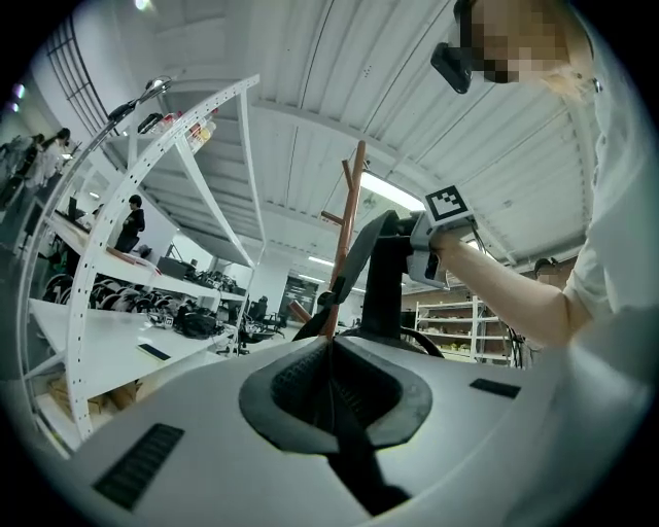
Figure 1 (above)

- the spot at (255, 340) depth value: 2.1 m
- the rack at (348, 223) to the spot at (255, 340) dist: 2.5 m
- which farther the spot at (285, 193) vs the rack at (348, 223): the spot at (285, 193)
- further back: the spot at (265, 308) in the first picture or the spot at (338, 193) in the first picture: the spot at (265, 308) in the first picture
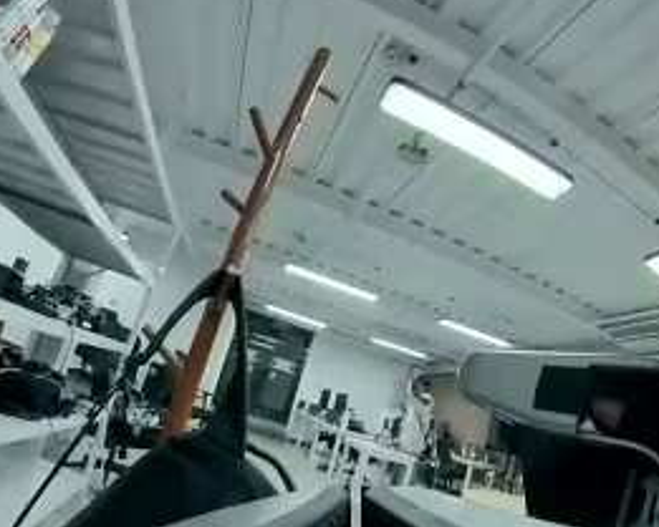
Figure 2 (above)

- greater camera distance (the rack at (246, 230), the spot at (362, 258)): the spot at (362, 258)
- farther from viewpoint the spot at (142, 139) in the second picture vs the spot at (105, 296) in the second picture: the spot at (105, 296) in the second picture
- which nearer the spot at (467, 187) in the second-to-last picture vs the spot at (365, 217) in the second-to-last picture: the spot at (467, 187) in the second-to-last picture
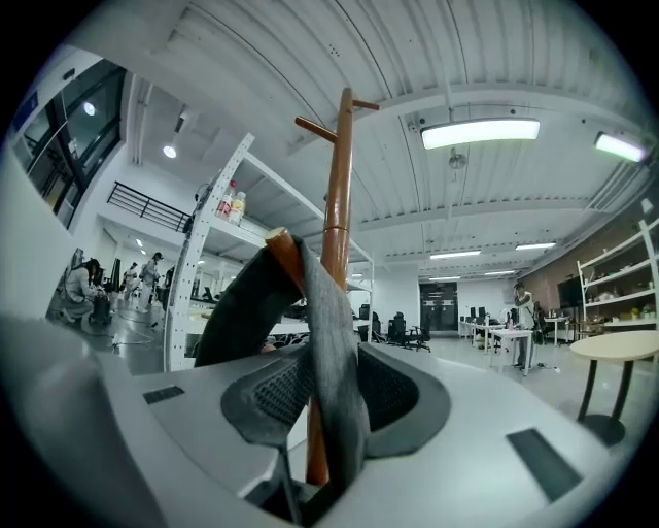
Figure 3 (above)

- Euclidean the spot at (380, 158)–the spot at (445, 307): 5.6 m
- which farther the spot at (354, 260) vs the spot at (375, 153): the spot at (354, 260)
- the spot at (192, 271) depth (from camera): 0.5 m
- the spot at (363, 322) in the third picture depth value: 1.8 m
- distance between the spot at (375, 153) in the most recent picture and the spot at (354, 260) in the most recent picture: 1.4 m
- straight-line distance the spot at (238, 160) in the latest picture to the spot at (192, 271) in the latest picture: 0.6 m
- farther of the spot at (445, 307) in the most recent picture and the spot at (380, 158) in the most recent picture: the spot at (445, 307) in the most recent picture
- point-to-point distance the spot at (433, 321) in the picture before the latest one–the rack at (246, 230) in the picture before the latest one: 4.5 m
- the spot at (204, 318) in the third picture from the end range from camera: 1.1 m
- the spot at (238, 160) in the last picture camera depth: 0.6 m
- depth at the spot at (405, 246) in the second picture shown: 4.0 m
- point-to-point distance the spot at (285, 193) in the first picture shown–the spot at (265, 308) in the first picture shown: 3.7 m
